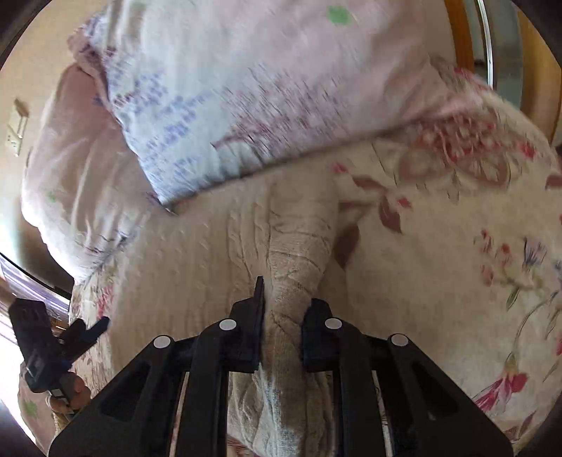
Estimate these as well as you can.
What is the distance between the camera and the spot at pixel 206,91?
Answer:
About 16.8 cm.
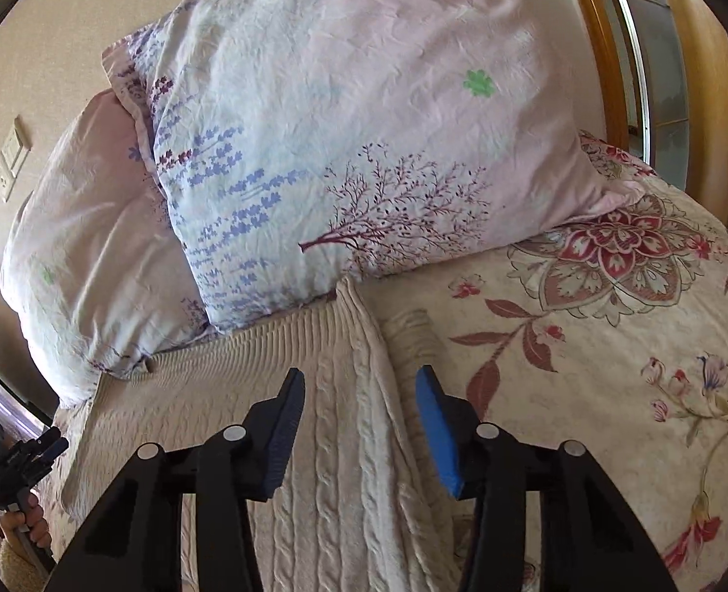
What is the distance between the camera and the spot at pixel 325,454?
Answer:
About 15.7 cm.
